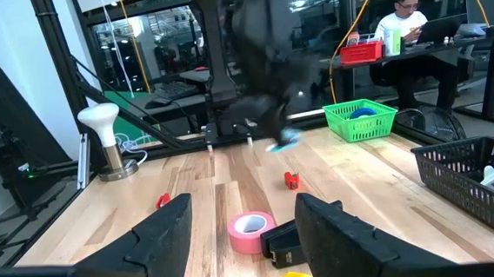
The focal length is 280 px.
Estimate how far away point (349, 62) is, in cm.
223.6
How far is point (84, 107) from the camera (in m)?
0.692
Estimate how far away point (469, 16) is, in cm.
243.1
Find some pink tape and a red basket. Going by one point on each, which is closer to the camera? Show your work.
Pink tape: at (249, 224), depth: about 37.3 cm
Red basket: at (363, 52), depth: about 225.2 cm
Compare the depths: 37.3 < 225.2
Answer: pink tape
